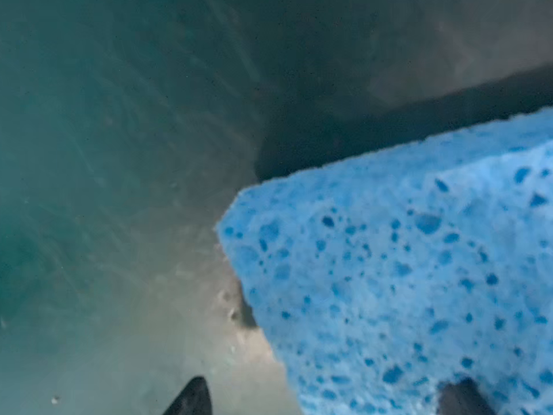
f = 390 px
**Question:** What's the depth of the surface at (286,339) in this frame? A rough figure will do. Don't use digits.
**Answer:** Nine centimetres

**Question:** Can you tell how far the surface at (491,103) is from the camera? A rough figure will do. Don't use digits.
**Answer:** Seven centimetres

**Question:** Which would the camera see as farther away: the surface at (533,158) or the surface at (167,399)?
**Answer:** The surface at (167,399)

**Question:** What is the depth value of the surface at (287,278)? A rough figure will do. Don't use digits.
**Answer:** Eight centimetres

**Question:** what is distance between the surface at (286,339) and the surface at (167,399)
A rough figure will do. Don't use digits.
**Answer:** Seven centimetres

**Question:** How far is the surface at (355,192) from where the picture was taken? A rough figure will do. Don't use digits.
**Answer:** Seven centimetres

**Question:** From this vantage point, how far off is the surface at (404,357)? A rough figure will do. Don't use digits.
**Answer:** Eight centimetres

